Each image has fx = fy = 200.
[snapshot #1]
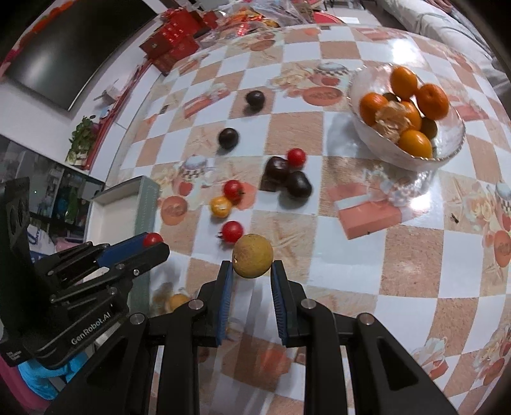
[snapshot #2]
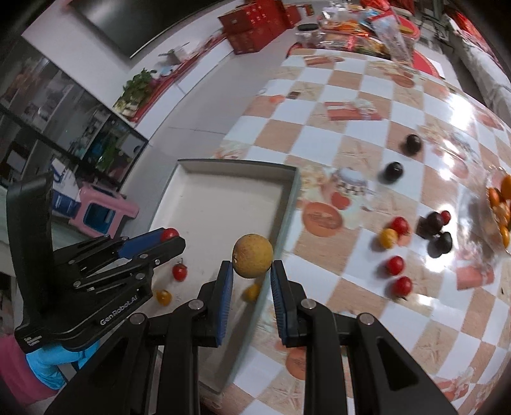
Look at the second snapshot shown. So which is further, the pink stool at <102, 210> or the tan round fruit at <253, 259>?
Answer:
the pink stool
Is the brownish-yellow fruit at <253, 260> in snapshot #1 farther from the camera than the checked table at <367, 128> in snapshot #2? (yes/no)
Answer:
no
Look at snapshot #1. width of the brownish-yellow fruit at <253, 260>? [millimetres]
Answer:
25 millimeters
